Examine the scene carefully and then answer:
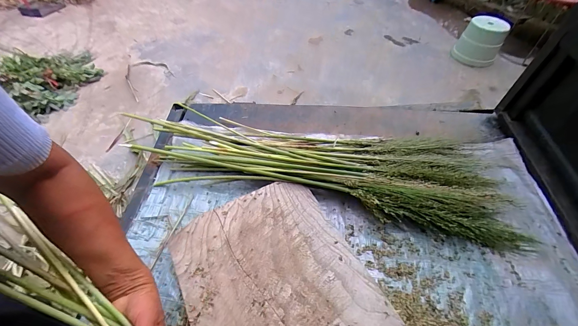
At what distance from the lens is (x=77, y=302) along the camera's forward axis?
345mm

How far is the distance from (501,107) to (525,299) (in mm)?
529

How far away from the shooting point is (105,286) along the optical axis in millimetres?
362

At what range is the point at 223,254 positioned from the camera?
1.647 feet

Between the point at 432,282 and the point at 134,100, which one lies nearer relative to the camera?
the point at 432,282

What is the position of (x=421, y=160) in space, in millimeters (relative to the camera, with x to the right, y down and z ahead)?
(306, -6, 618)

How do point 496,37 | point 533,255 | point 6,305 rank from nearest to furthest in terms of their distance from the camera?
point 6,305
point 533,255
point 496,37

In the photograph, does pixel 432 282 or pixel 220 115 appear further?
pixel 220 115

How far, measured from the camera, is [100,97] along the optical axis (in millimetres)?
1656

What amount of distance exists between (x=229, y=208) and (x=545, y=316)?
0.620 m

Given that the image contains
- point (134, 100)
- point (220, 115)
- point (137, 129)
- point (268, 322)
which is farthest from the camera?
point (134, 100)

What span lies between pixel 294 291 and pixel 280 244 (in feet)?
0.287

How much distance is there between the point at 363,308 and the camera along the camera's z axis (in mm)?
450

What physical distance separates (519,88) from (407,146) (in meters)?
0.357

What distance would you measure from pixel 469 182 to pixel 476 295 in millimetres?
221

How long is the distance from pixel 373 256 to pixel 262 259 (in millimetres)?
229

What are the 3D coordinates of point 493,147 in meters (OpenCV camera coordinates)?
(0.539, -0.042, 0.710)

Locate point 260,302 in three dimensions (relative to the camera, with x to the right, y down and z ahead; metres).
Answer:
(-0.048, 0.235, 0.454)

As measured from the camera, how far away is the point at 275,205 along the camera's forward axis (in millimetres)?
568

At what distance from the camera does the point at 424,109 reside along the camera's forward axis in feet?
2.783

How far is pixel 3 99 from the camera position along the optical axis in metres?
0.261

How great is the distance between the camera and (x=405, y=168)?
0.598 metres

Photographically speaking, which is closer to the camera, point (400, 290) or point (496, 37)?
point (400, 290)
